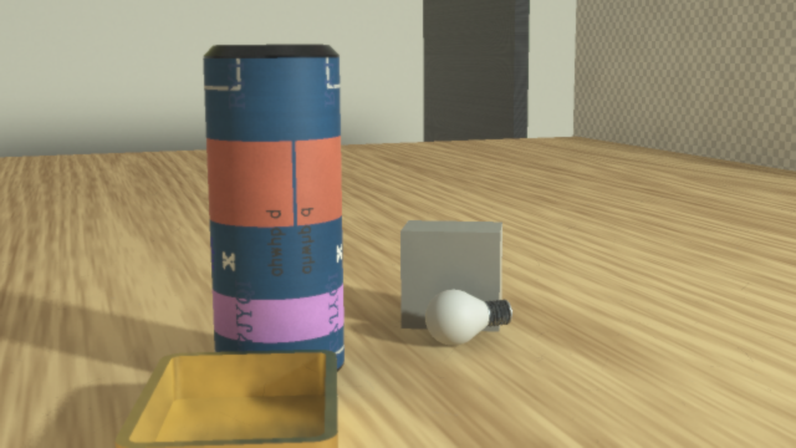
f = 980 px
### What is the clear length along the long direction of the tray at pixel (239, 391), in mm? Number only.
82

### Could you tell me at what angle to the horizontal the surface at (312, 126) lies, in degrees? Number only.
90

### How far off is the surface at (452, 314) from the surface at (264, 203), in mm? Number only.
108

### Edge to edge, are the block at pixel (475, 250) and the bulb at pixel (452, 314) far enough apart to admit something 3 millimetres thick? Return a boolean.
true

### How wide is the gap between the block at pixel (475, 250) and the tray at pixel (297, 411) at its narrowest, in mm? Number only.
104

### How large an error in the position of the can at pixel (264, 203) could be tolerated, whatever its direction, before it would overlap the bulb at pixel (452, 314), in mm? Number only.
44

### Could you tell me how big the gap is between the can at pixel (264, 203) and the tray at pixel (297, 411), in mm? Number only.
9

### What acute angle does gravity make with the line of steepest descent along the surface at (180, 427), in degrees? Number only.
90

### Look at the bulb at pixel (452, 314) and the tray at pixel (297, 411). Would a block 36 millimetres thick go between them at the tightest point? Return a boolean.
true

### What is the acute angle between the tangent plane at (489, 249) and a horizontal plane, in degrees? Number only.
90

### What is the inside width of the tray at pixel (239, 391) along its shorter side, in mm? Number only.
57

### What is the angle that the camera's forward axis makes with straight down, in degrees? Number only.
80

